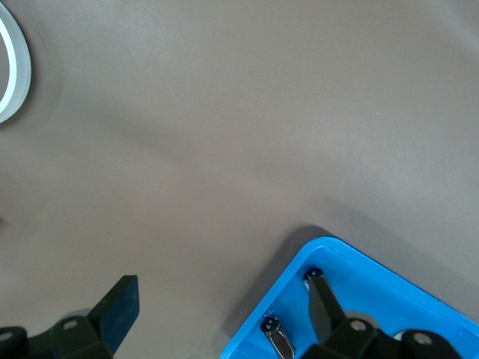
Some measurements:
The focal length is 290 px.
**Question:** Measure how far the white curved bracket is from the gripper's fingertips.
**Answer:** Approximately 33.6 centimeters

